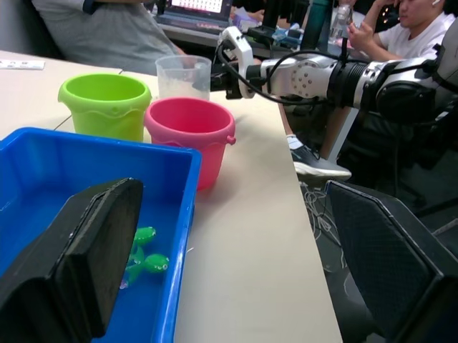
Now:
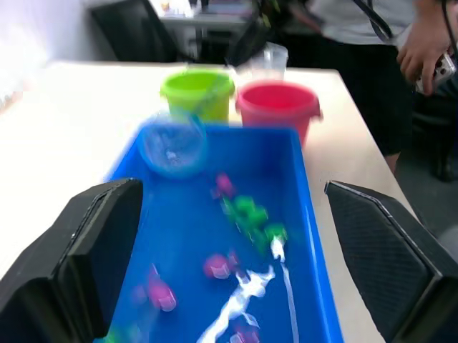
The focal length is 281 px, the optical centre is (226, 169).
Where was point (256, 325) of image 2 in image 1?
out of view
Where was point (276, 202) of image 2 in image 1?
[169, 231]
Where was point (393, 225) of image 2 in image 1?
on the gripper
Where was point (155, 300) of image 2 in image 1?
out of view
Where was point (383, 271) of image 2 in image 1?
on the gripper
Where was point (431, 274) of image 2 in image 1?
on the gripper
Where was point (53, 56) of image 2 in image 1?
out of view
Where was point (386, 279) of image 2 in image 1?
on the gripper
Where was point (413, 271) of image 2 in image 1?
on the gripper
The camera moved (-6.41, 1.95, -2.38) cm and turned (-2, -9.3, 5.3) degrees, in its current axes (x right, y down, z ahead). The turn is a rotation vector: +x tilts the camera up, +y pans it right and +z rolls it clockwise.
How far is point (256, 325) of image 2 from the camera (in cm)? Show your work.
Match in image 1: out of view, so can't triangulate
Depth by eye: about 21.8 cm
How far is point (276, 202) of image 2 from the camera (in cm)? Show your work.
Match in image 1: (169, 231)
Lens distortion: small
Corrected for the turn = (169, 231) rotated by (2, 9.3, -5.3) degrees = (221, 223)
Shift in x = 221 - 276 = -55 px
Pixels from centre = 221 - 226 = -5 px
Depth = (focal length * move right - pixels from centre * move ahead) / shift = (281 * (-6.41) - (-5) * (-2.38)) / (-55) = (-1801.21 - 11.9) / (-55) = -1813.11 / (-55) = 33.0 cm
